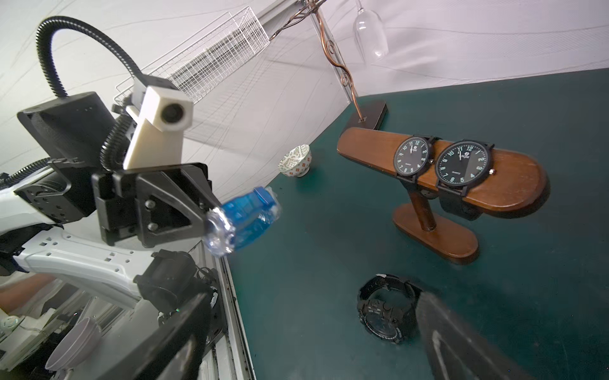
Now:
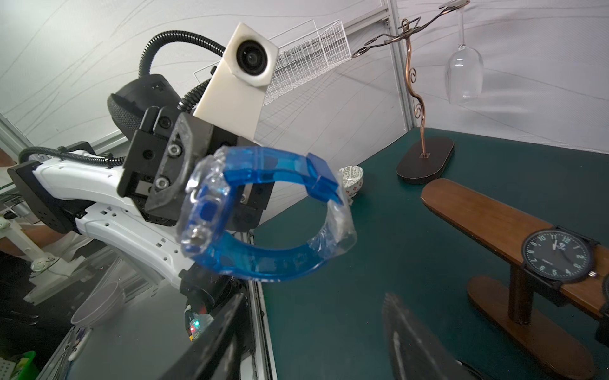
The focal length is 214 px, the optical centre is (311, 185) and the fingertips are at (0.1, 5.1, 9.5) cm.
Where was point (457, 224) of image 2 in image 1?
[359, 160]
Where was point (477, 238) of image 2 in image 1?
[370, 165]
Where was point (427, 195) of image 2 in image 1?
[341, 145]
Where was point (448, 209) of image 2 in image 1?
[353, 150]
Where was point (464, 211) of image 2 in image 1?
[363, 148]
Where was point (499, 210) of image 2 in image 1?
[383, 138]
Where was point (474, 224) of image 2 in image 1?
[369, 156]
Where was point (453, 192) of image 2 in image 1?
[357, 136]
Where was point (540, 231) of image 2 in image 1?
[404, 142]
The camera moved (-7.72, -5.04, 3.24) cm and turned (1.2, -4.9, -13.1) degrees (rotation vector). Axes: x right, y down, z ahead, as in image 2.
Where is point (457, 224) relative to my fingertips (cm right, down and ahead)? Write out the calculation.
In image 1: (359, 160)
Lens distortion: small
Without the rotation = (359, 160) rotated by (-1.2, 4.9, 13.1) degrees = (382, 178)
Disparity in x = 382 - 457 = -75 px
Pixels from centre = 382 - 311 = 71 px
Depth = (focal length × move right - pixels from centre × move ahead) / disparity = (214 × (-7.72) - 71 × 3.24) / (-75) = (-1652.08 - 230.04) / (-75) = -1882.12 / (-75) = 25.1 cm
Right of the camera ≈ 17.2 cm
Down from the camera ≈ 4.3 cm
From the fingertips = (right, down, depth) - fingertips = (17.2, 4.3, 25.1) - (0.1, 5.1, 9.5) = (17.1, -0.8, 15.6) cm
Between the fingers? no
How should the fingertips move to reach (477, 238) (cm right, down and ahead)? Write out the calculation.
In image 1: (370, 165)
Lens distortion: small
Without the rotation = (370, 165) rotated by (-1.2, 4.9, 13.1) degrees = (393, 185)
Disparity in x = 393 - 477 = -84 px
Pixels from centre = 393 - 311 = 82 px
Depth = (focal length × move right - pixels from centre × move ahead) / disparity = (214 × (-7.72) - 82 × 3.24) / (-84) = (-1652.08 - 265.68) / (-84) = -1917.76 / (-84) = 22.8 cm
Right of the camera ≈ 17.7 cm
Down from the camera ≈ 5.4 cm
From the fingertips = (right, down, depth) - fingertips = (17.7, 5.4, 22.8) - (0.1, 5.1, 9.5) = (17.6, 0.3, 13.3) cm
Between the fingers? no
